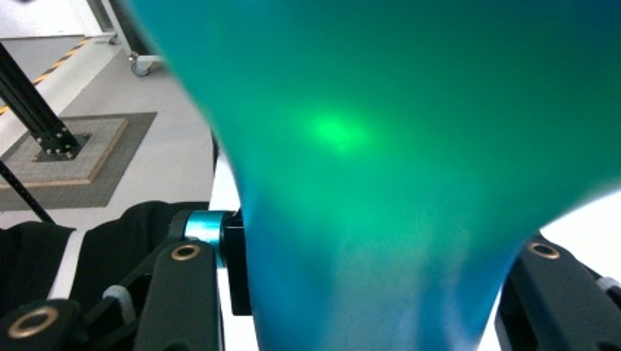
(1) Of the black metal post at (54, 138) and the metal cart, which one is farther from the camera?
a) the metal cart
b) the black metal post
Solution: a
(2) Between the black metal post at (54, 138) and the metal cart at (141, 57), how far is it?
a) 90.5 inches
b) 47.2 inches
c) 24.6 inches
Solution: c
